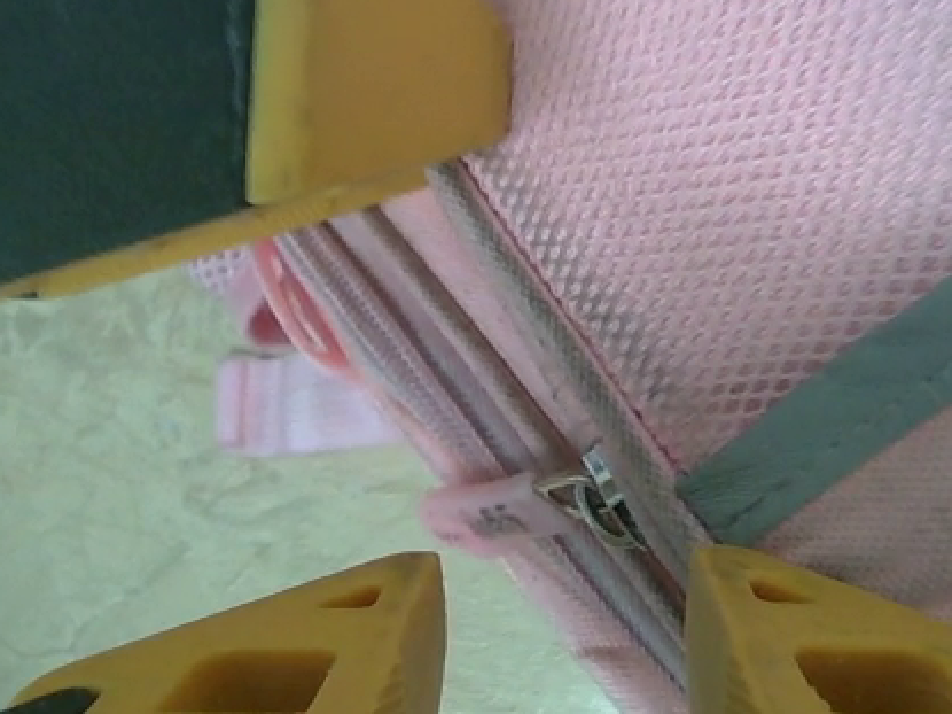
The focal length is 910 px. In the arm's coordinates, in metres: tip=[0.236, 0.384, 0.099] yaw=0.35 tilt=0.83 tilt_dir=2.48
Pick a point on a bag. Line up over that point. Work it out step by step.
Bag: at (870, 260)
Where the gripper would land: (801, 536)
Gap right in the picture ≈ 0.030 m
Gap up in the picture ≈ 0.034 m
Picture right, in the arm's axes = (cos(yaw), sin(yaw)) = (cos(0.35), sin(0.35)) = (0.939, 0.343)
Picture up, in the arm's axes = (-sin(yaw), cos(yaw)) = (-0.343, 0.939)
Move = gap right × picture right + gap up × picture up = 0.030 × (0.939, 0.343) + 0.034 × (-0.343, 0.939) = (0.017, 0.042) m
New position = tip + move = (0.236, 0.384) + (0.017, 0.042) = (0.253, 0.426) m
Distance to move = √(0.017² + 0.042²) = 0.045 m
Lined up before moving (within 0.02 m)? 0.045 ≥ 0.02, so no
